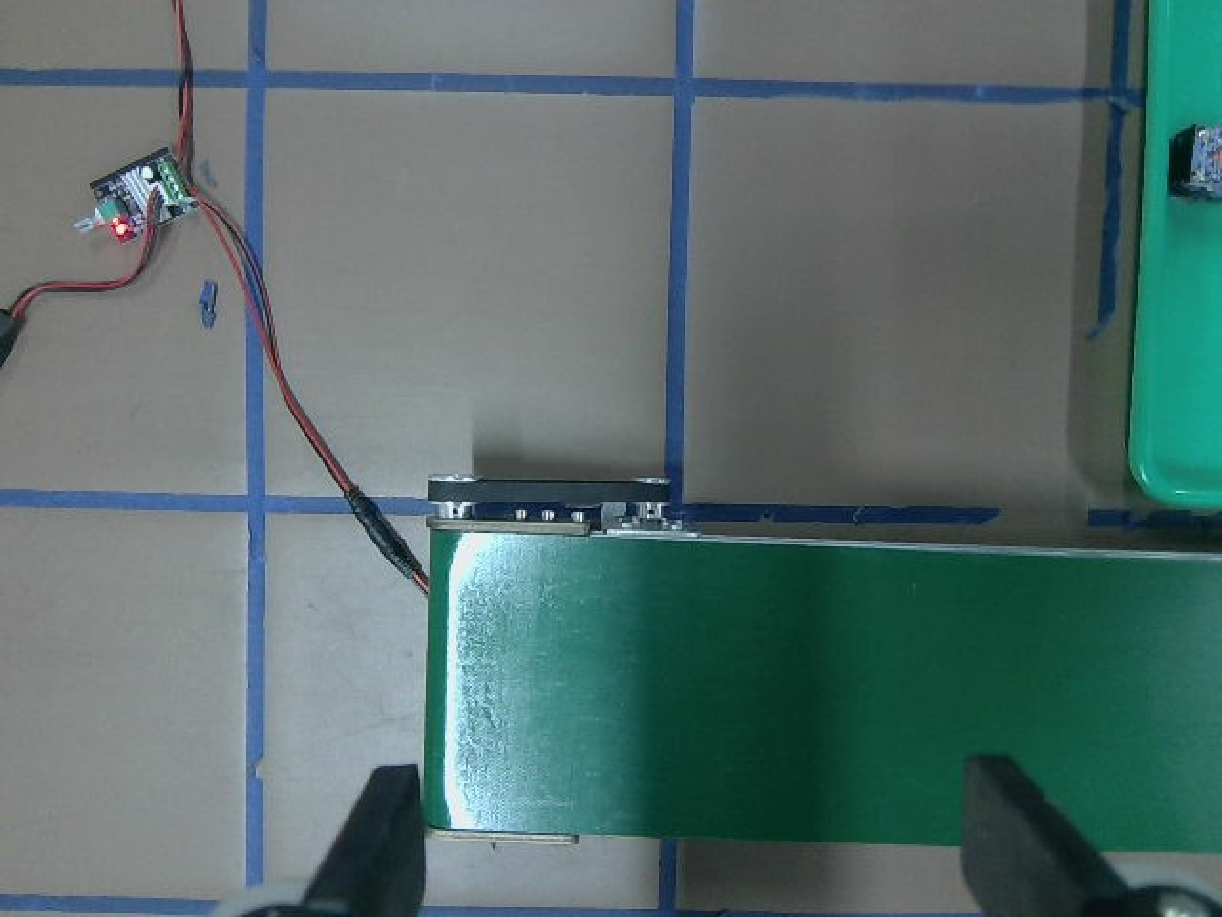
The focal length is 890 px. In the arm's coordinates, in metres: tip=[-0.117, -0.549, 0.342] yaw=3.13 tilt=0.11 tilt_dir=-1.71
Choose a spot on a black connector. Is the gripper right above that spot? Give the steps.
Black connector: pixel (375, 524)
Going straight down, the gripper lands at: (639, 578)
Error right in the picture ≈ -0.147 m
Error up in the picture ≈ 0.025 m
Picture right, in the arm's axes = (cos(yaw), sin(yaw)) = (cos(3.13), sin(3.13)) = (-1.000, 0.012)
Picture up, in the arm's axes = (-sin(yaw), cos(yaw)) = (-0.012, -1.000)
Move = error right × picture right + error up × picture up = -0.147 × (-1.000, 0.012) + 0.025 × (-0.012, -1.000) = (0.147, -0.027) m
New position = tip + move = (-0.117, -0.549) + (0.147, -0.027) = (0.030, -0.576) m
Length of the move = √(0.147² + (-0.027)²) = 0.149 m
Lined up (within 0.02 m)? 0.149 ≥ 0.02, so no
